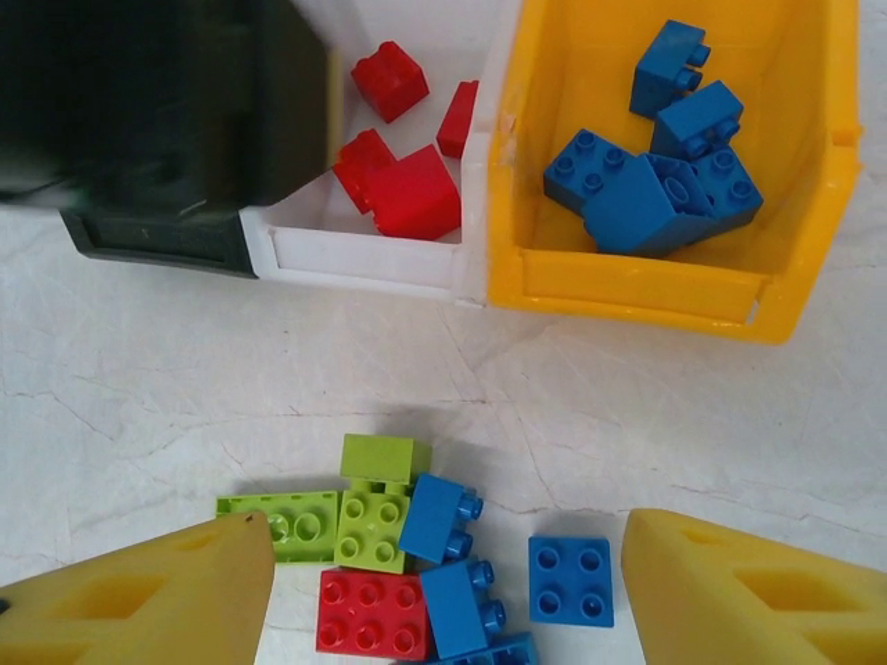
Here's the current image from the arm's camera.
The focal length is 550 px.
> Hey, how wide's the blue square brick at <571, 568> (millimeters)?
31 mm
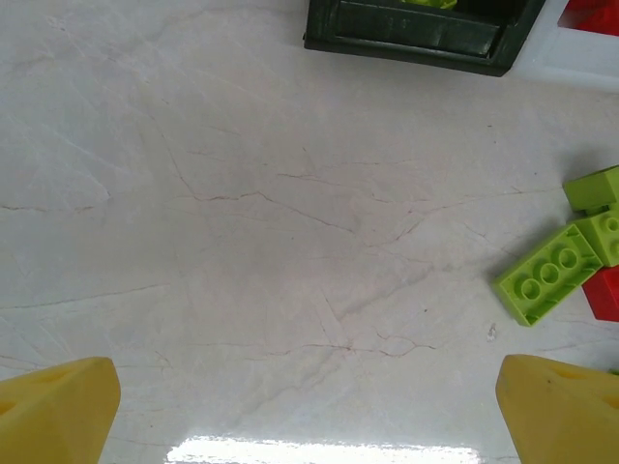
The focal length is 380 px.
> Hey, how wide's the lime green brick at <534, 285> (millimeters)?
34 mm
